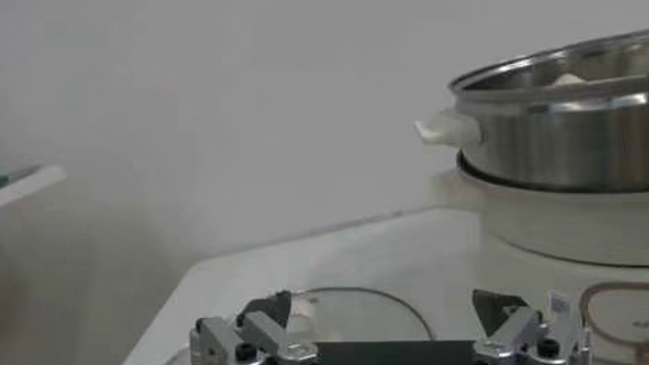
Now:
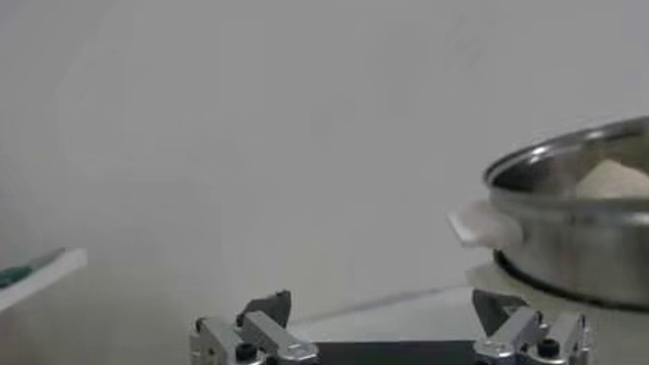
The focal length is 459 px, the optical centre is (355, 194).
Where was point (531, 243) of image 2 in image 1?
[488, 138]
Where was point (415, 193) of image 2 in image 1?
[389, 118]
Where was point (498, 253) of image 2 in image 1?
[460, 156]
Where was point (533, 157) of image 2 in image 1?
[499, 73]
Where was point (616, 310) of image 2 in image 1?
[560, 193]
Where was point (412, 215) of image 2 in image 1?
[386, 140]
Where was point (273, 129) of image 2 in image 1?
[249, 50]
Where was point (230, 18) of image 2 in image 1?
out of view
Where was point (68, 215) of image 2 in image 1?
[43, 136]
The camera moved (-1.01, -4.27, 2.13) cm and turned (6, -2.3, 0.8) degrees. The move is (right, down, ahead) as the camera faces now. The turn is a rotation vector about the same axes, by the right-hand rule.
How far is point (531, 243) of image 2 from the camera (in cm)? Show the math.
In image 1: (488, 138)
Lens distortion: small
With the camera's turn undone = (488, 138) rotated by (-6, 2.3, -0.8) degrees = (507, 184)
Shift in y = 184 - 243 = -59 px
Pixels from centre = 184 - 194 = -10 px
Depth = (focal length * move down - pixels from centre * move ahead) / shift = (459 * (-4.27) - (-10) * 2.13) / (-59) = (-1959.93 - (-21.3)) / (-59) = -1938.63 / (-59) = 32.9 cm
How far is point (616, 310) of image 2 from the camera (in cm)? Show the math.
In image 1: (560, 193)
Lens distortion: small
With the camera's turn undone = (560, 193) rotated by (-6, 2.3, -0.8) degrees = (584, 239)
Shift in y = 239 - 310 = -71 px
Pixels from centre = 239 - 194 = 45 px
Depth = (focal length * move down - pixels from centre * move ahead) / shift = (459 * (-4.27) - 45 * 2.13) / (-71) = (-1959.93 - 95.85) / (-71) = -2055.78 / (-71) = 29.0 cm
